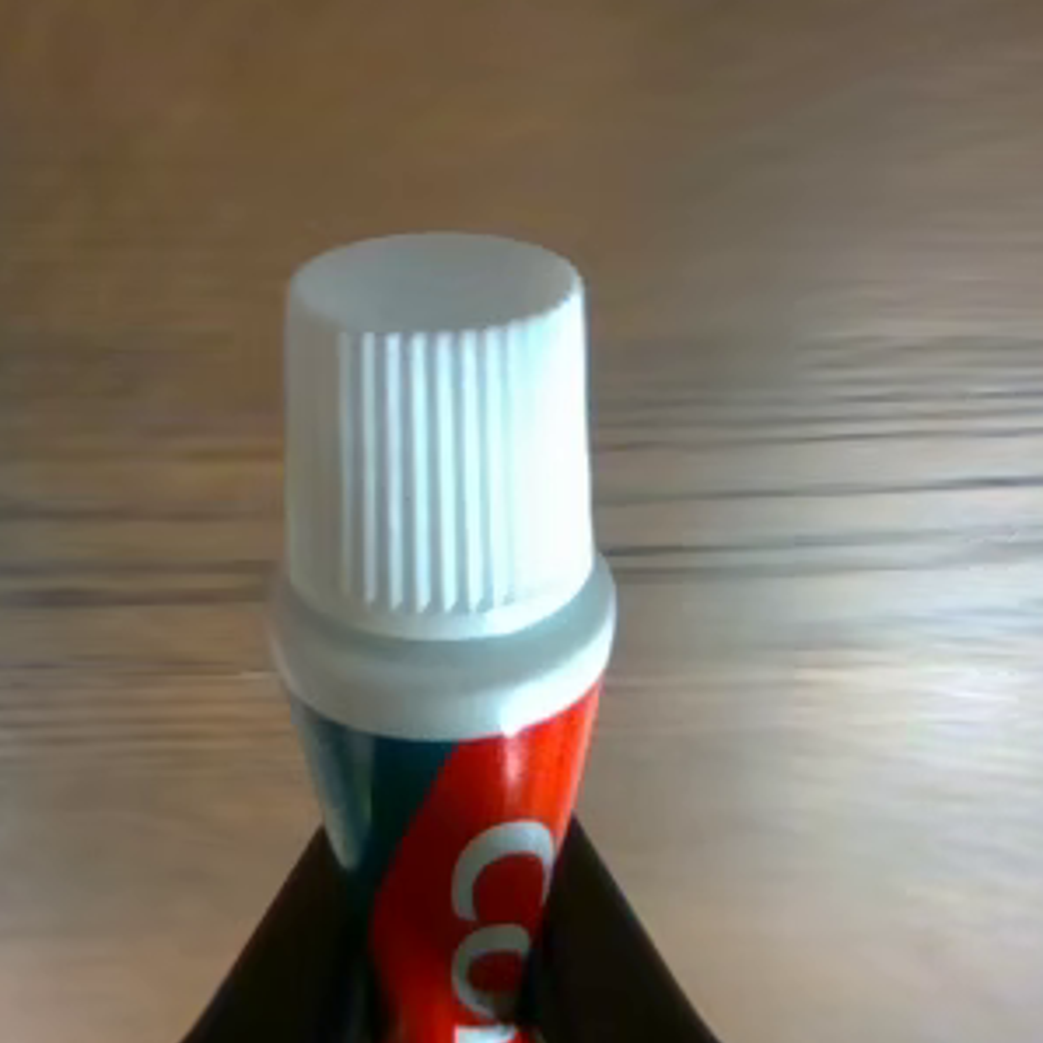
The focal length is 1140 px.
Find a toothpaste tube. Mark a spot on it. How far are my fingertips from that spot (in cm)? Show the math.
Where the fingertips would meet: at (450, 864), depth ≈ 9.5 cm
Toothpaste tube: at (446, 586), depth ≈ 6.1 cm
Ahead = object depth - fingertip depth = 6.1 - 9.5 = -3.4 cm
Right of the fingertips ≈ 0.0 cm
Down from the fingertips ≈ -2.7 cm
Distance = sqrt(ahead^2 + right^2 + down^2) = sqrt((-3.4)^2 + 0.0^2 + (-2.7)^2) = 4.3 cm
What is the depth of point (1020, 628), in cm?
17.8
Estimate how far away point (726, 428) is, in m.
0.155
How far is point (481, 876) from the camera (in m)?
0.067
